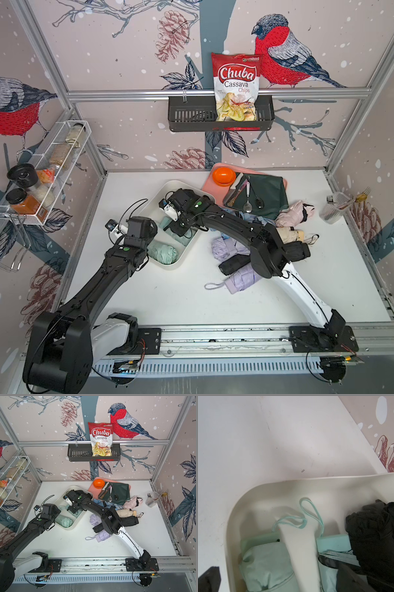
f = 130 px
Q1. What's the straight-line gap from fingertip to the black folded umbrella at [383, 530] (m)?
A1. 0.218

